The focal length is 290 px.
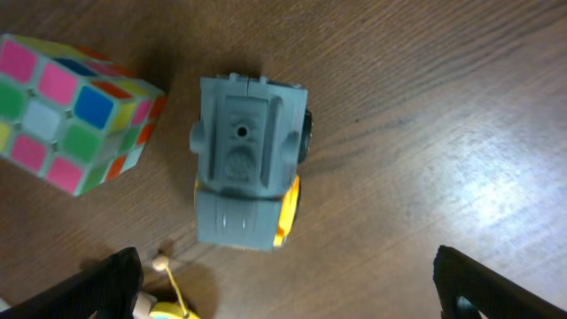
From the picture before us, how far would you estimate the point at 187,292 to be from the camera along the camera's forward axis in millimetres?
224

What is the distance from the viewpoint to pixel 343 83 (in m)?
0.18

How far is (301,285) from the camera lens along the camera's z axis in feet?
0.72

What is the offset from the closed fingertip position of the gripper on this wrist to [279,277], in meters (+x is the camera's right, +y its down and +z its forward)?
(-0.001, 0.056, 0.124)

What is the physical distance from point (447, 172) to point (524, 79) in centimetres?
7.2

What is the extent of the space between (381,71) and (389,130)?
0.125 ft

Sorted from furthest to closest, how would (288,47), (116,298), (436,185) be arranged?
(436,185) → (288,47) → (116,298)

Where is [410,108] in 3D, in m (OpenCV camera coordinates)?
(0.083, -0.032, 0.184)

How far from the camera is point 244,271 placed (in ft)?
0.71

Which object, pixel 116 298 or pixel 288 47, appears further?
pixel 288 47

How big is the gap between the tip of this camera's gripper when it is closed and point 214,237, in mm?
52

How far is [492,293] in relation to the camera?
6.6 cm

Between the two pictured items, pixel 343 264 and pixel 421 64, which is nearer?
pixel 421 64

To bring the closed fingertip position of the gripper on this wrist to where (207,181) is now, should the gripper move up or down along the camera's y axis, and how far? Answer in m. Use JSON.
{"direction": "up", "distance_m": 0.025}

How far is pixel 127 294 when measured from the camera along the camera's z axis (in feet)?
0.29

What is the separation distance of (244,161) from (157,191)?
0.11m

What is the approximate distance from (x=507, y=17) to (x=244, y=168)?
180 mm

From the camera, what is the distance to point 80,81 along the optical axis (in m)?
0.13

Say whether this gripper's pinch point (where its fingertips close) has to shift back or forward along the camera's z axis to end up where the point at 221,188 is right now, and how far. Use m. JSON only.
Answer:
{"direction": "forward", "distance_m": 0.032}

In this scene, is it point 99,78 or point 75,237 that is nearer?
point 99,78

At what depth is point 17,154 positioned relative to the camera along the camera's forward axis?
13.8 centimetres

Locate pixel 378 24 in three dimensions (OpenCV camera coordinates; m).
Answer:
(0.059, -0.080, 0.171)

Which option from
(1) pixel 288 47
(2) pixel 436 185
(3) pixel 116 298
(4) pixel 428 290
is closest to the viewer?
(3) pixel 116 298

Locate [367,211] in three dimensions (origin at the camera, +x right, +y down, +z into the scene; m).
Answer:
(0.061, 0.037, 0.203)

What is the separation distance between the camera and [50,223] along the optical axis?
21.2 cm

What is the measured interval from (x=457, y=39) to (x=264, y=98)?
135 millimetres

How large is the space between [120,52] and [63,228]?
0.14 metres
